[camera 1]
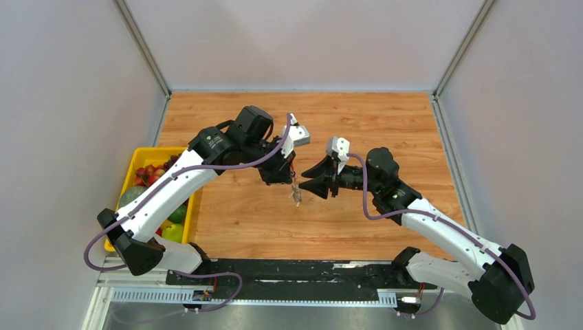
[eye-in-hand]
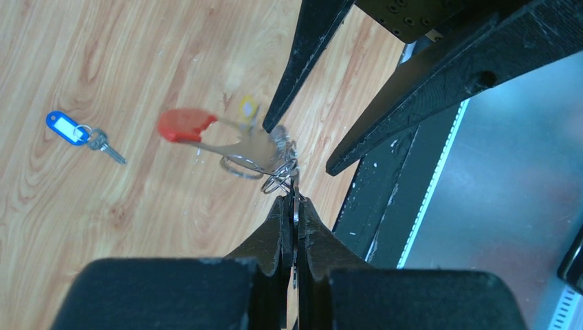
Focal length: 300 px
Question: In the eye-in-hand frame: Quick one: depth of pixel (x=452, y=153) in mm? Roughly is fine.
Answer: 464 millimetres

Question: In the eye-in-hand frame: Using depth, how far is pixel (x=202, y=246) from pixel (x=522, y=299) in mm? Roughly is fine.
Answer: 560 millimetres

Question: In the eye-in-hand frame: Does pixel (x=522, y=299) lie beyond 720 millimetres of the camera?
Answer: no

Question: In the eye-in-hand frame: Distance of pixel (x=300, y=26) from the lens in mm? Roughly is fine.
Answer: 111 millimetres

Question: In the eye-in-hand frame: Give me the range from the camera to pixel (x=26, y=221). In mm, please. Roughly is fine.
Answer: 344 millimetres

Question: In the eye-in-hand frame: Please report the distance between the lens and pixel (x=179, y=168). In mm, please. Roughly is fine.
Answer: 378 millimetres

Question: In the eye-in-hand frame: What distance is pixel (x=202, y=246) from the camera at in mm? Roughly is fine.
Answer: 393 millimetres

